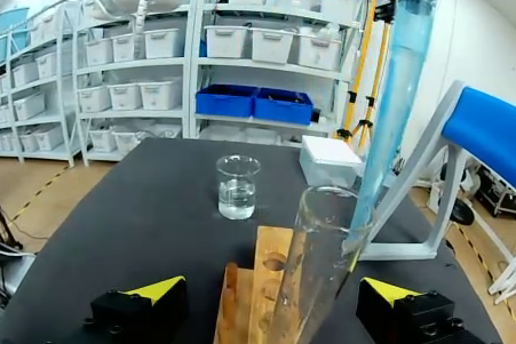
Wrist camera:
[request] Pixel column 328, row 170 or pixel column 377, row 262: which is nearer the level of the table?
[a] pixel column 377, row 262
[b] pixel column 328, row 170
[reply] [a]
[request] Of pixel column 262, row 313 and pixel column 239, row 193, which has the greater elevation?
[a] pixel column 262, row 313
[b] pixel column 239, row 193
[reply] [a]
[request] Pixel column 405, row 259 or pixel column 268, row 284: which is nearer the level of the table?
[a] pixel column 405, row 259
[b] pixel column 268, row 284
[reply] [a]
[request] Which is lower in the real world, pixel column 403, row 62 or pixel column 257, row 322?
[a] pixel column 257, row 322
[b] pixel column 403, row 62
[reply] [a]
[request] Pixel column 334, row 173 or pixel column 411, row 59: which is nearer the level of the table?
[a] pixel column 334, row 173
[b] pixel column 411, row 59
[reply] [a]
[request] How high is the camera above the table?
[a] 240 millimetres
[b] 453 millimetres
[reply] [a]
